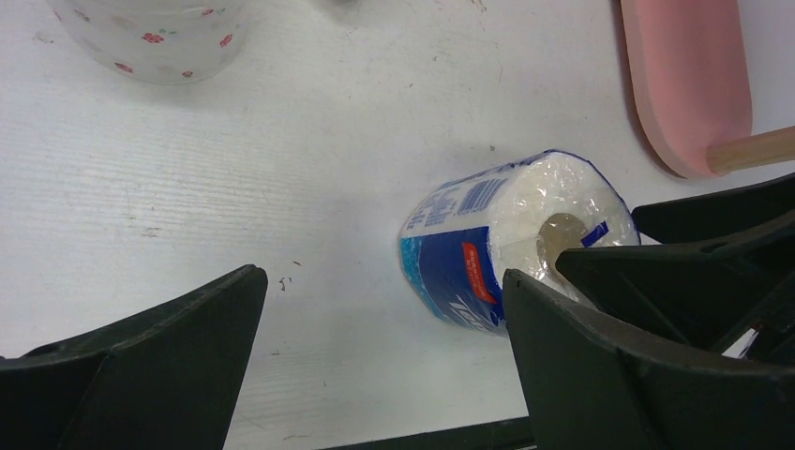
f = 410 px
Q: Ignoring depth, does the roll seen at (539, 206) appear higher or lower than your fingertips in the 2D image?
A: Higher
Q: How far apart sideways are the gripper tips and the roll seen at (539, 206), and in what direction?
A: Right: 79 mm
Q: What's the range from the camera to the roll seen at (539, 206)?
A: 210 mm
